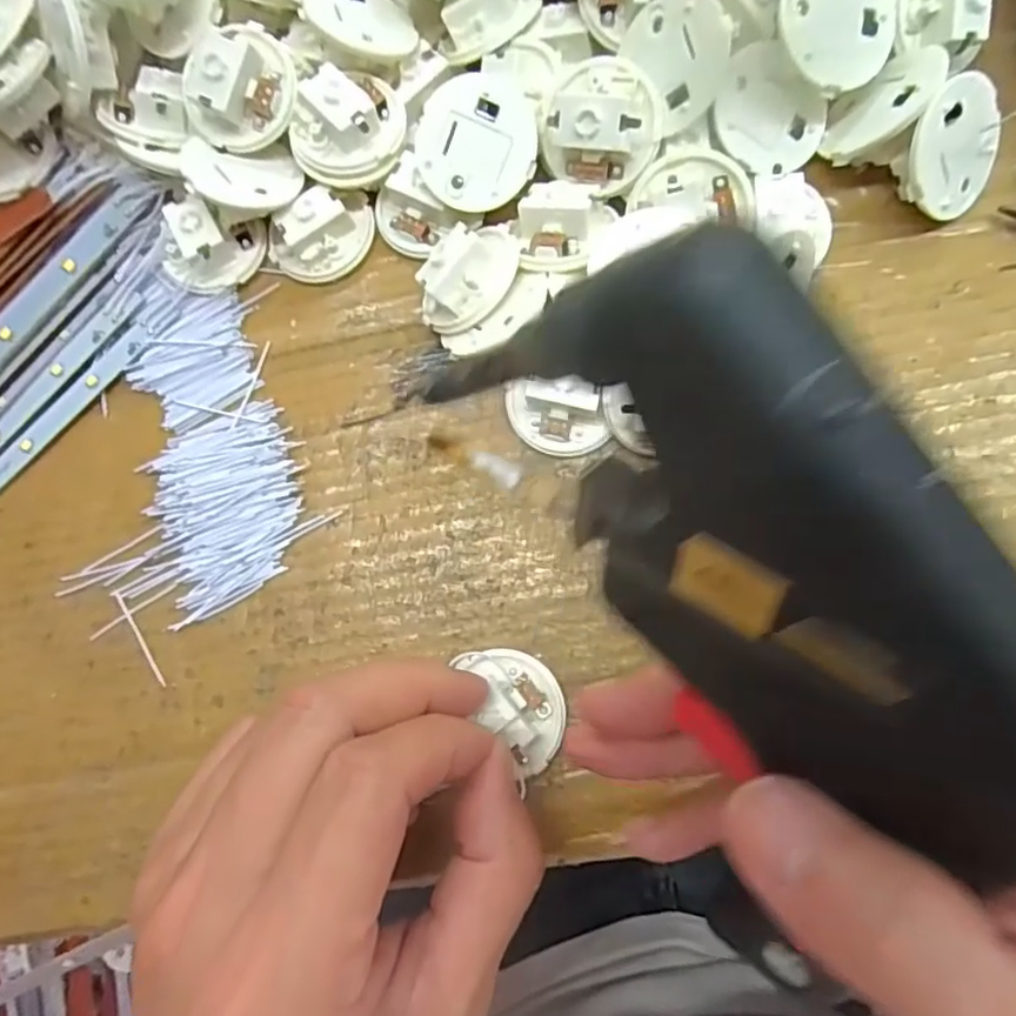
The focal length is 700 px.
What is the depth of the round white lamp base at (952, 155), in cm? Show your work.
Edges: (992, 83), (916, 208)
True span ≈ 4.5 cm
Span in the image = √((992 − 916)² + (208 − 83)²) = 146 px
Depth = focal length × true span ÷ span in the image = 700 × 4.5 ÷ 146 = 21.6 cm
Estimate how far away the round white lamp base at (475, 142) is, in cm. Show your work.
Edges: (475, 72), (475, 213)
True span ≈ 4.5 cm
Span in the image = 213 − 72 = 141 px
Depth = focal length × true span ÷ span in the image = 700 × 4.5 ÷ 141 = 22.3 cm
